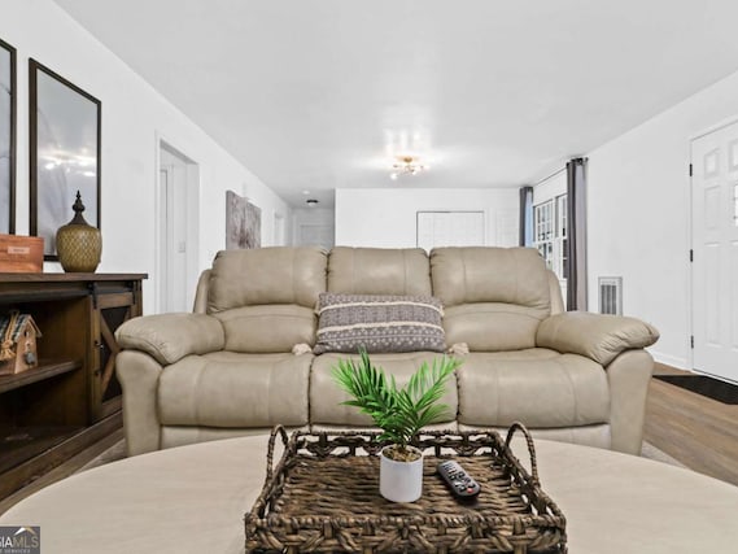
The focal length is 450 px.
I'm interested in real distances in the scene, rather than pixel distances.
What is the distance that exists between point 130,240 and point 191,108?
158 centimetres

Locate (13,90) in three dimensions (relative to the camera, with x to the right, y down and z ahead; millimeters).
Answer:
(-1811, -952, 2310)

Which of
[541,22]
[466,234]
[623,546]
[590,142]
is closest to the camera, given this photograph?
[623,546]

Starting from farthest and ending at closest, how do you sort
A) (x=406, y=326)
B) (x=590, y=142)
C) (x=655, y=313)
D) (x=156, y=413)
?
1. (x=590, y=142)
2. (x=655, y=313)
3. (x=406, y=326)
4. (x=156, y=413)

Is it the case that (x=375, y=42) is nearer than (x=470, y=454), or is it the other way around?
(x=470, y=454)

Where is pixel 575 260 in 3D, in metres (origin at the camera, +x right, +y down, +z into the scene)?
(2.77, -0.23, 6.04)

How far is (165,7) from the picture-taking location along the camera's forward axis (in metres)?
2.67

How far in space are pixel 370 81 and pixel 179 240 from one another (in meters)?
2.64

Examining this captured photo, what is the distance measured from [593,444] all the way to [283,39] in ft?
9.83

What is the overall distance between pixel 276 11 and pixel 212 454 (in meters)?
2.61

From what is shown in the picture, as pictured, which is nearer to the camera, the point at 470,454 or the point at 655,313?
the point at 470,454

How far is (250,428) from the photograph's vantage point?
6.01ft

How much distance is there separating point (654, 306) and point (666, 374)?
875mm

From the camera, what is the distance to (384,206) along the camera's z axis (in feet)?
27.3

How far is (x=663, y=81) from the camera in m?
3.73

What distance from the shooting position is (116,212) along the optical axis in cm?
326

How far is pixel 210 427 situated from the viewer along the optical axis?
184cm

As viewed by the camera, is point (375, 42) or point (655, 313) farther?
point (655, 313)

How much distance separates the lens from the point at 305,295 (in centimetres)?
247

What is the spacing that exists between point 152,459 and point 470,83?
3649 millimetres

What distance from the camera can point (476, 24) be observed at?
2868mm

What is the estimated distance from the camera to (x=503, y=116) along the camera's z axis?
455cm

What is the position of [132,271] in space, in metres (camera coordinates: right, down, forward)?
(-1.79, -0.04, 3.42)
